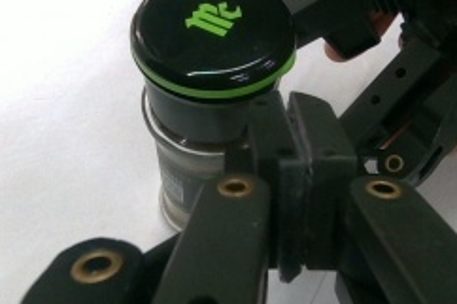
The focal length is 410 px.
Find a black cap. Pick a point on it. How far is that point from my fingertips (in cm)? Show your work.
Where the fingertips would meet: at (277, 148), depth ≈ 10.8 cm
Black cap: at (212, 33), depth ≈ 9.8 cm
Ahead = object depth - fingertip depth = 9.8 - 10.8 = -1.0 cm
Right of the fingertips ≈ -1.6 cm
Down from the fingertips ≈ -2.7 cm
Straight-line distance = sqrt(ahead^2 + right^2 + down^2) = sqrt((-1.0)^2 + (-1.6)^2 + (-2.7)^2) = 3.3 cm
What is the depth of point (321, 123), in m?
0.09
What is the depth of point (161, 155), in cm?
13.0
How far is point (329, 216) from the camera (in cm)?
8.7
